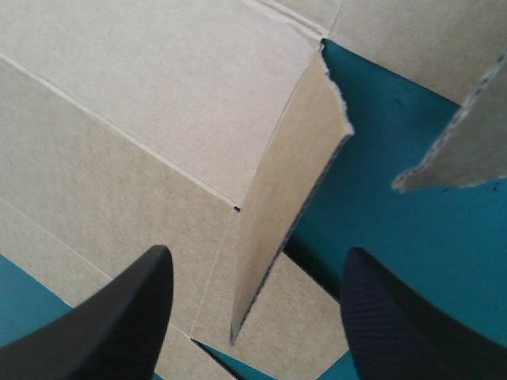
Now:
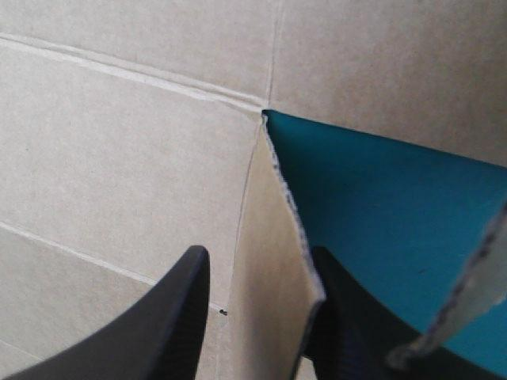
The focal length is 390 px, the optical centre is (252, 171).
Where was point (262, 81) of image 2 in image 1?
[329, 14]
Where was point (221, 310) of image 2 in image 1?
[235, 207]
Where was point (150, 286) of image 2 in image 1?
[180, 175]
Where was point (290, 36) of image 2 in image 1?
out of view
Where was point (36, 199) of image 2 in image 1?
[102, 78]
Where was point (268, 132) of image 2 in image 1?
[322, 56]
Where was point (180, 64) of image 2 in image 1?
out of view
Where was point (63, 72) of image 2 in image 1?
out of view
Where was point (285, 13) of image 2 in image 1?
out of view
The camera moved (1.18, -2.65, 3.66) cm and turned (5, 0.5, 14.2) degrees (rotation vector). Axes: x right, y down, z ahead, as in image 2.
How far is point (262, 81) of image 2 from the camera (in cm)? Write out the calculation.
In image 1: (329, 14)
Lens distortion: small
Corrected for the turn = (329, 14) rotated by (-5, -0.5, -14.2) degrees = (288, 39)
Shift in y = 39 - 81 = -42 px
Pixels from centre = 39 - 171 = -132 px
Depth = (focal length * move down - pixels from centre * move ahead) / shift = (390 * (-2.65) - (-132) * 3.66) / (-42) = (-1033.5 - (-483.12)) / (-42) = -550.38 / (-42) = 13.1 cm
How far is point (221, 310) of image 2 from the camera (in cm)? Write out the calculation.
In image 1: (235, 207)
Lens distortion: small
Corrected for the turn = (235, 207) rotated by (-5, -0.5, -14.2) degrees = (245, 245)
Shift in y = 245 - 310 = -65 px
Pixels from centre = 245 - 171 = 74 px
Depth = (focal length * move down - pixels from centre * move ahead) / shift = (390 * (-2.65) - 74 * 3.66) / (-65) = (-1033.5 - 270.84) / (-65) = -1304.34 / (-65) = 20.1 cm
